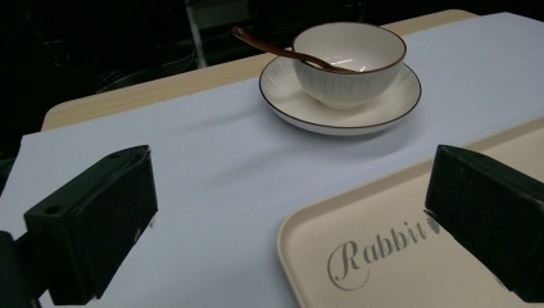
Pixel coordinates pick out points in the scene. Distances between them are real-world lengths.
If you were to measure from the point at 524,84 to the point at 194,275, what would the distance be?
1.442ft

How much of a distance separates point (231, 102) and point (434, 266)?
271 millimetres

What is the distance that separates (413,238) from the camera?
21.3 cm

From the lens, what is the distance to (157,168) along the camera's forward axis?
27.9cm

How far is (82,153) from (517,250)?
0.35 m

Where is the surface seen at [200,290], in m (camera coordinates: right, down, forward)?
(-0.050, 0.096, 0.195)

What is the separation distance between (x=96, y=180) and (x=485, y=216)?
0.329 feet

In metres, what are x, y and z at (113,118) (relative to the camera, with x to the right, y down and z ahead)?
(-0.196, -0.044, 0.343)

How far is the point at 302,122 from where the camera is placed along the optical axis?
0.27 metres

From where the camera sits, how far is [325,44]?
1.069 ft

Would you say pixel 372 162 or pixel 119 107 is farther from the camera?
pixel 119 107

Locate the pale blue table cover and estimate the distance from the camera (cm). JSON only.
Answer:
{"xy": [193, 159], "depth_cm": 28.5}

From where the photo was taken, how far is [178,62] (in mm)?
1789

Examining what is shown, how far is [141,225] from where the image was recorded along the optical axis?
0.273ft

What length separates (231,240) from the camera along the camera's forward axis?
0.725ft

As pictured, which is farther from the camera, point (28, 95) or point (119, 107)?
point (28, 95)

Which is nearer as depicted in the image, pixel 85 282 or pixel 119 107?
pixel 85 282

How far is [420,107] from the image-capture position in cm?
32.5
